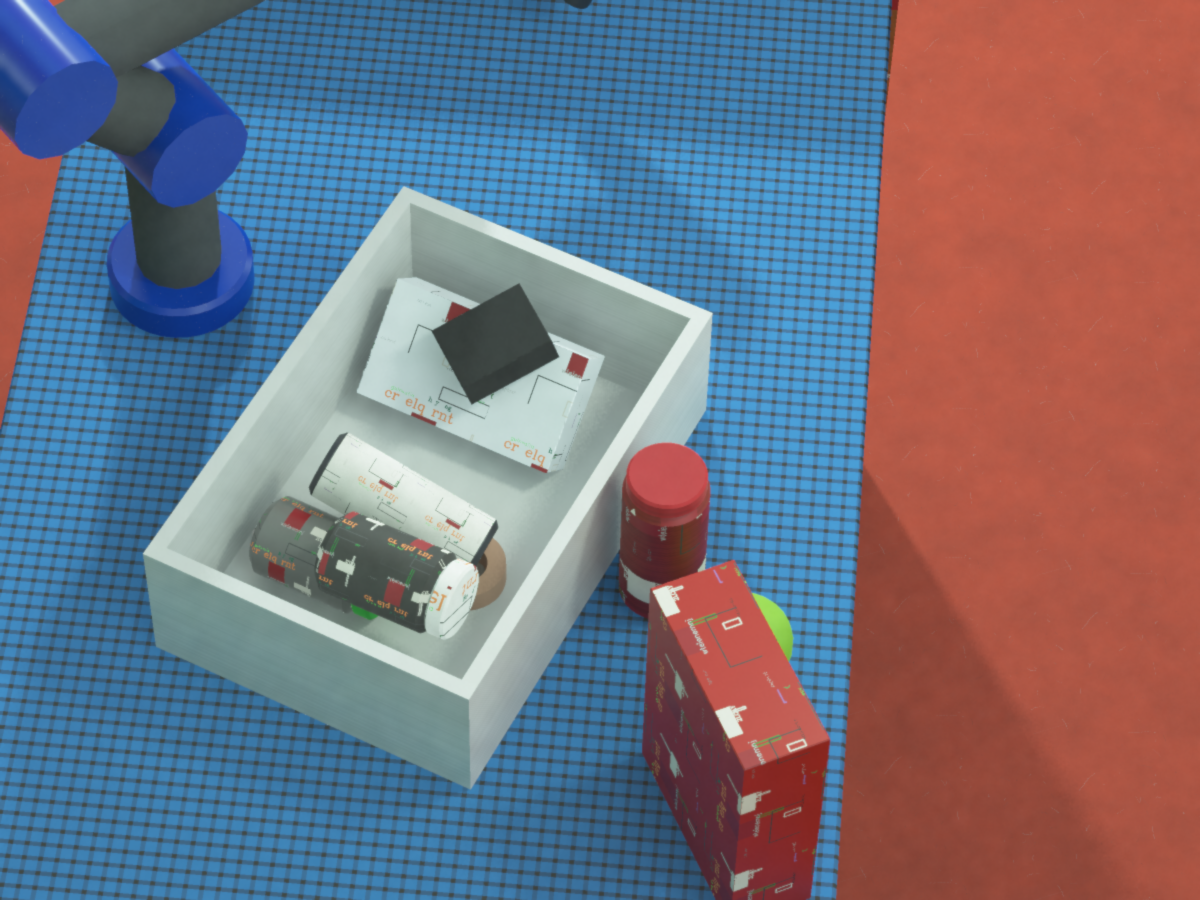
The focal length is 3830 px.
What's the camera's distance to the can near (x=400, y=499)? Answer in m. The camera is 2.77 meters from the can near (x=400, y=499).
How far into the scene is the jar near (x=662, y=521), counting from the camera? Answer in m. Depth: 2.71 meters.
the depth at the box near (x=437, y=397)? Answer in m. The camera is 2.87 meters from the box near (x=437, y=397).
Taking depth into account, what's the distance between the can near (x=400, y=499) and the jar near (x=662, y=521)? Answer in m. Looks like 0.20 meters.
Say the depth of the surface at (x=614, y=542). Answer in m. The camera is 2.83 meters from the surface at (x=614, y=542).
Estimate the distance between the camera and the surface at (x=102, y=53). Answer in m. Maybe 2.70 meters.
